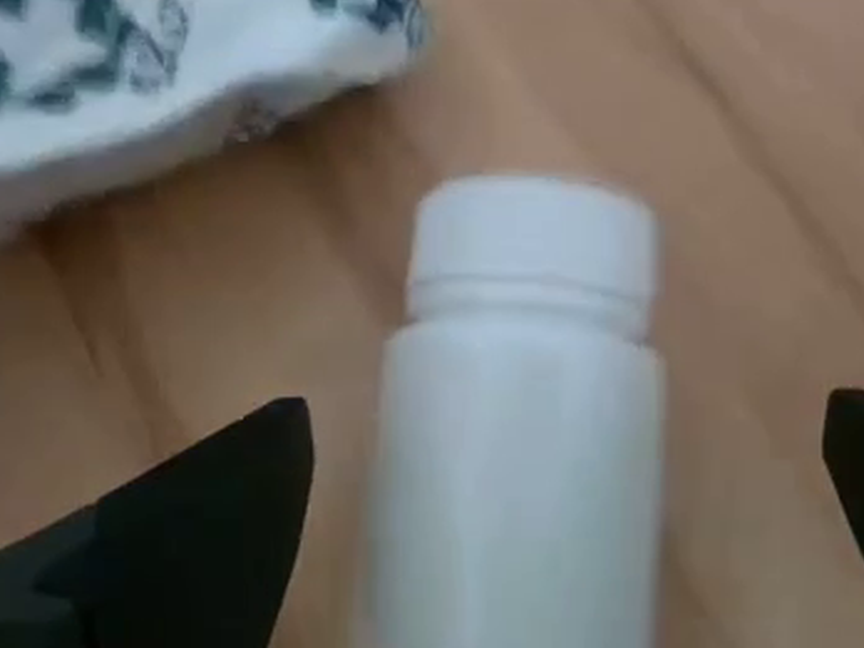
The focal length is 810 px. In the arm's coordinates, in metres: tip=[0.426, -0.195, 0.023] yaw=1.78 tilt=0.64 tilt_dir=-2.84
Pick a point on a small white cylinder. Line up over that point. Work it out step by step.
Small white cylinder: pixel (520, 448)
Spot straight below the gripper: (562, 418)
Offset right in the image: about -0.005 m
Offset up in the image: about -0.005 m
Image right, in the arm's axes = (cos(yaw), sin(yaw)) = (cos(1.78), sin(1.78)) = (-0.208, 0.978)
Image up, in the arm's axes = (-sin(yaw), cos(yaw)) = (-0.978, -0.208)
Move = offset right * image right + offset up * image up = -0.005 * (-0.208, 0.978) + (-0.005) * (-0.978, -0.208) = (0.006, -0.004) m
Target = tip + move = (0.426, -0.195) + (0.006, -0.004) = (0.432, -0.199) m
Length of the move = sqrt(0.006^2 + (-0.004)^2) = 0.007 m
Lined up to begin with (within 0.02 m)? 0.007 < 0.02, so yes
